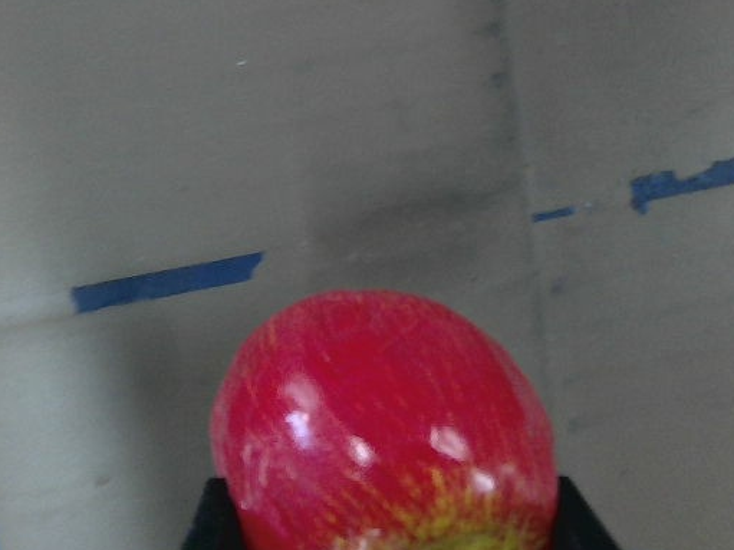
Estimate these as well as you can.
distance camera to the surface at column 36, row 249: 246 mm.
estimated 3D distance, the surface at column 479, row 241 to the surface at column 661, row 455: 124 mm.
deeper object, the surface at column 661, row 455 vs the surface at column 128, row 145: The surface at column 661, row 455.
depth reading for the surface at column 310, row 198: 254 mm.
